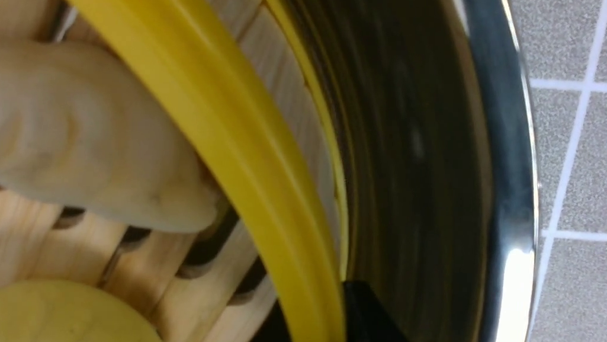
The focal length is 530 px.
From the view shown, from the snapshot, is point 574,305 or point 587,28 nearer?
point 587,28

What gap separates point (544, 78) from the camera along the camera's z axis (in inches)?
5.95

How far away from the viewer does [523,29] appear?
0.15 metres

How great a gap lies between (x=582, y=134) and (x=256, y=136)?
124 mm

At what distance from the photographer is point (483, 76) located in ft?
0.43

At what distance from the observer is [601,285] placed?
17.3cm

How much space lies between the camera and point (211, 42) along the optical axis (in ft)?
0.21

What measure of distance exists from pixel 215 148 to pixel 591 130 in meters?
0.13

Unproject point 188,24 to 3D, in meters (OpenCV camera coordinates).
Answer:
(-0.013, -0.016, 0.061)

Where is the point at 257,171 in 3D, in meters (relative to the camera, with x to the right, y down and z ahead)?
(-0.006, 0.000, 0.068)

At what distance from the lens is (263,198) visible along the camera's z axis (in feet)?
0.23

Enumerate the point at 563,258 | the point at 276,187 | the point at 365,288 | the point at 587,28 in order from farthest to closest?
the point at 563,258
the point at 587,28
the point at 365,288
the point at 276,187

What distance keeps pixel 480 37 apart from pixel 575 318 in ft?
0.35

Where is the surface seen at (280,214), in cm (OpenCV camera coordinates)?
(-0.3, 0.6, 7.1)

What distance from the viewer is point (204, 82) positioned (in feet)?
0.20

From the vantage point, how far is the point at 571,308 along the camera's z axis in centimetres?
17.6

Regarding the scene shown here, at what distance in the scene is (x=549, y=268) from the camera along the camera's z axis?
0.563ft

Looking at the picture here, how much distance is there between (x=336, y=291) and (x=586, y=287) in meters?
0.13

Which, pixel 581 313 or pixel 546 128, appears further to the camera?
pixel 581 313

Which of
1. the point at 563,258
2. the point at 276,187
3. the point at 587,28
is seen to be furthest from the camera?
the point at 563,258

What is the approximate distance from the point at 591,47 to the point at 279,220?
120 mm
